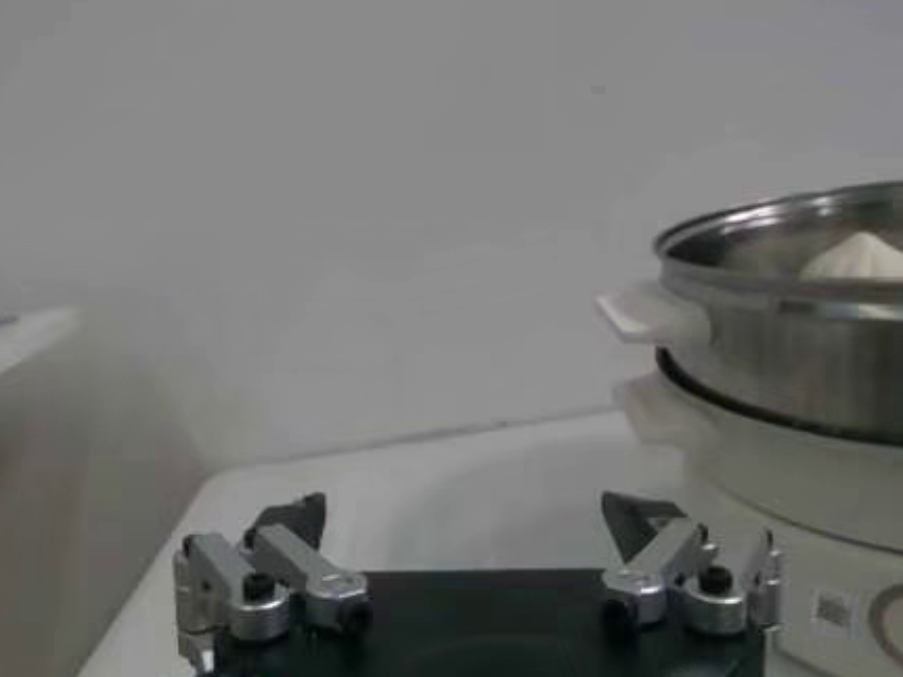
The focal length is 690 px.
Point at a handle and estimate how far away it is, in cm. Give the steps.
Location: (658, 319)
Edge pixels: (602, 314), (705, 314)
Span in the image = 705 - 602 = 103 px
Real span ≈ 5.5 cm
Depth = focal length × real span / span in the image = 690 × 5.5 / 103 = 36.8 cm
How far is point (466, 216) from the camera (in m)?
0.673
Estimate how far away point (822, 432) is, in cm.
30.3
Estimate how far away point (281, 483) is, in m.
0.685
